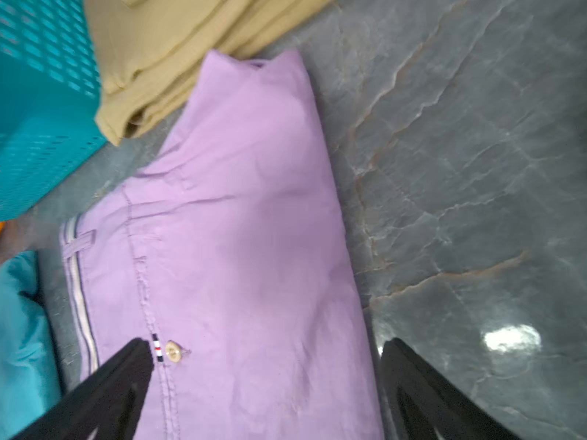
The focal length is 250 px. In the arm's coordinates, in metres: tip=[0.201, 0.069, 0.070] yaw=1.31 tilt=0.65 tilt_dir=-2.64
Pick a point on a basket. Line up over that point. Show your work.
Basket: pixel (6, 80)
Going straight down, the gripper lands at: (294, 323)
Error right in the image: about -0.163 m
Error up in the image: about 0.127 m
Image right, in the arm's axes = (cos(yaw), sin(yaw)) = (cos(1.31), sin(1.31)) = (0.258, 0.966)
Image up, in the arm's axes = (-sin(yaw), cos(yaw)) = (-0.966, 0.258)
Move = error right * image right + error up * image up = -0.163 * (0.258, 0.966) + 0.127 * (-0.966, 0.258) = (-0.165, -0.125) m
Target = tip + move = (0.201, 0.069) + (-0.165, -0.125) = (0.036, -0.056) m
Length of the move = sqrt((-0.165)^2 + (-0.125)^2) = 0.207 m
Lined up before moving (within 0.02 m)? 0.207 >= 0.02, so no
